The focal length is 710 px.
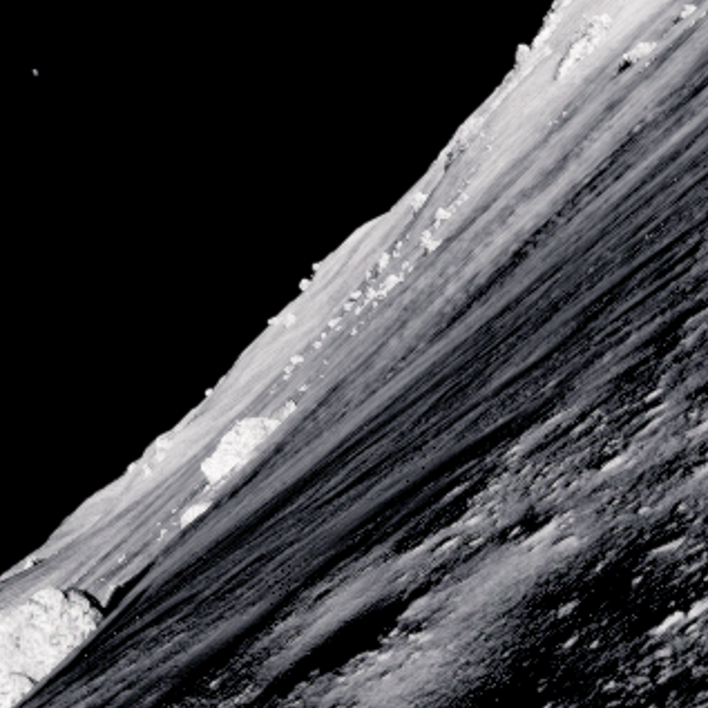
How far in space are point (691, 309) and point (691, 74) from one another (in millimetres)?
38010

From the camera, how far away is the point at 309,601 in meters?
3.20

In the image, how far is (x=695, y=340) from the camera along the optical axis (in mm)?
3277

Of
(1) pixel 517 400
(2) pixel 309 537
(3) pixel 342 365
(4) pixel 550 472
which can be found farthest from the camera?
(3) pixel 342 365

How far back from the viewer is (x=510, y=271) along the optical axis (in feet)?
85.6

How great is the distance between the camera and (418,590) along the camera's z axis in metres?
2.48

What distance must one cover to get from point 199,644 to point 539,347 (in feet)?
15.5

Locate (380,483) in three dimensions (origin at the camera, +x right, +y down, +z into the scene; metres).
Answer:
(0.19, 1.07, 5.78)

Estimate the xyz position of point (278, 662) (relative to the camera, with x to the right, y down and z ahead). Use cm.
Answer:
(-30, 122, 268)

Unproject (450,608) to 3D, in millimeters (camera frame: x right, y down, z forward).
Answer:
(285, 788, 2176)

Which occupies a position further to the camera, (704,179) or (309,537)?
(704,179)

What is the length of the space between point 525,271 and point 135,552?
131 feet

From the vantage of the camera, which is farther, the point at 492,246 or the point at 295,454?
the point at 492,246

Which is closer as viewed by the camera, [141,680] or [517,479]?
[517,479]

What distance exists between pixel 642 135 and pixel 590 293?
2716 cm

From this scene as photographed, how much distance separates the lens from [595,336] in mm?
5571

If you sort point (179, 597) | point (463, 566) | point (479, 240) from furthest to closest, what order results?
point (479, 240) > point (179, 597) > point (463, 566)

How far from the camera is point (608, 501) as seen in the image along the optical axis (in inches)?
87.8

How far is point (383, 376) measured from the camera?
2763 cm

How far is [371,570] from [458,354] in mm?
11250

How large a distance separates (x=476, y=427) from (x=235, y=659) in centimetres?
257

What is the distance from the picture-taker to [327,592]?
3158 millimetres

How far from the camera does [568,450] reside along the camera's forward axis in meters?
2.94
